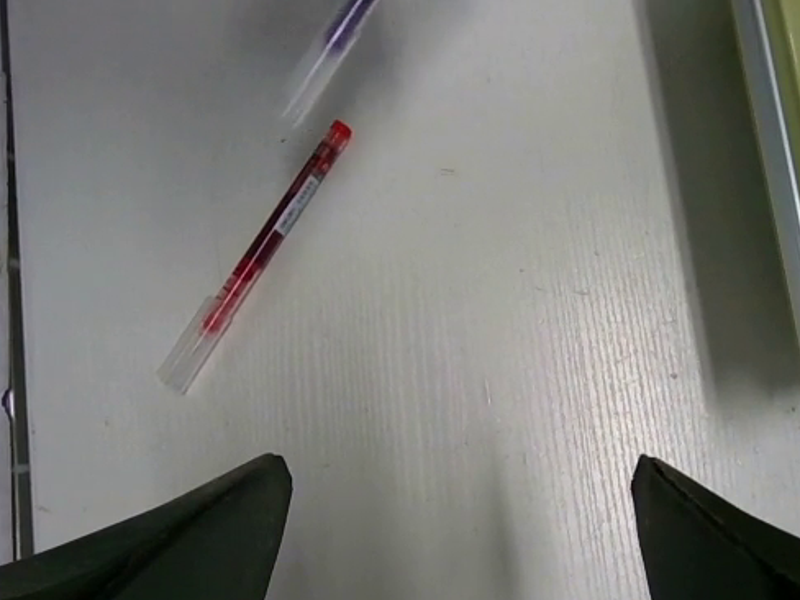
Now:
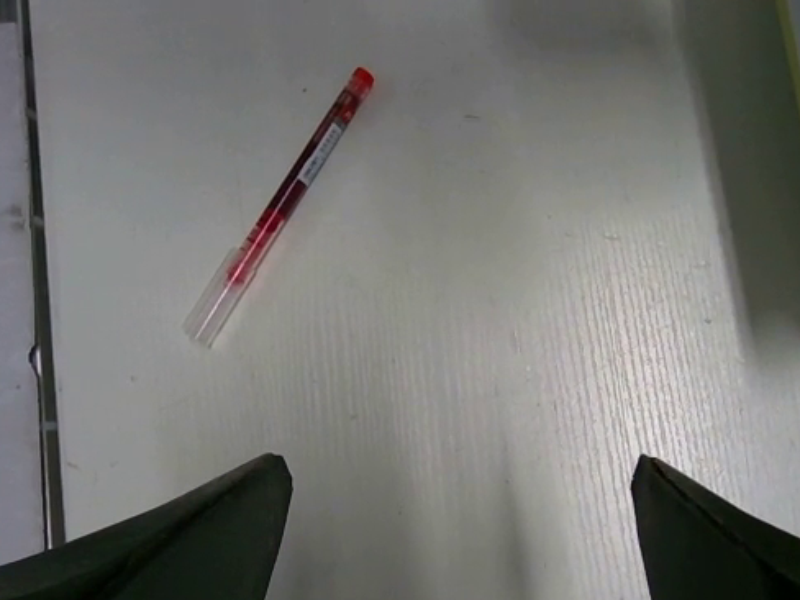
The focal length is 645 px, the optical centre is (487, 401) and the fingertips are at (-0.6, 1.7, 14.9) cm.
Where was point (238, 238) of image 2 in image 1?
[215, 287]
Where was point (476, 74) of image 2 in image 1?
[452, 129]
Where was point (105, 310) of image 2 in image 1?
[80, 356]
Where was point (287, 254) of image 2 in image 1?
[263, 303]
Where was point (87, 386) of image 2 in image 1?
[60, 430]
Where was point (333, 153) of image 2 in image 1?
[309, 204]
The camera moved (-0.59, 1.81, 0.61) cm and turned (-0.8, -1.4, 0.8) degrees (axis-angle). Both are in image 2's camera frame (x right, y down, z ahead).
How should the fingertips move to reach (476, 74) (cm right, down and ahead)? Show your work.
Same point in image 1: (452, 129)
Lens distortion: small
Without the rotation = (452, 129) rotated by (0.8, 1.4, -0.8) degrees = (464, 119)
Disparity in y = 119 - 74 = 45 px
Pixels from centre = 119 - 401 = -282 px
Depth = (focal length × move down - pixels from centre × move ahead) / disparity = (645 × 1.81 - (-282) × 0.61) / 45 = (1167.45 - (-172.02)) / 45 = 1339.47 / 45 = 29.8 cm
Right of the camera ≈ -0.5 cm
Down from the camera ≈ -15.3 cm
Offset = (right, down, depth) - fingertips = (-0.5, -15.3, 29.8) - (-0.6, 1.7, 14.9) = (0.1, -17.0, 14.9) cm
If I closed now, would that point be between the fingertips? no
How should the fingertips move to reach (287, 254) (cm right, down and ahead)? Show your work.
Same point in image 1: (263, 303)
Lens distortion: small
Without the rotation = (263, 303) rotated by (0.8, 1.4, -0.8) degrees = (279, 298)
Disparity in y = 298 - 254 = 44 px
Pixels from centre = 298 - 401 = -103 px
Depth = (focal length × move down - pixels from centre × move ahead) / disparity = (645 × 1.81 - (-103) × 0.61) / 44 = (1167.45 - (-62.83)) / 44 = 1230.28 / 44 = 28.0 cm
Right of the camera = (x - centre x) × depth / focal length = (287 - 487) × 28.0 / 645 = -8.7 cm
Down from the camera = (y - centre y) × depth / focal length = (254 - 401) × 28.0 / 645 = -6.4 cm
Offset = (right, down, depth) - fingertips = (-8.7, -6.4, 28.0) - (-0.6, 1.7, 14.9) = (-8.1, -8.1, 13.1) cm
If I closed now, would that point be between the fingertips? no
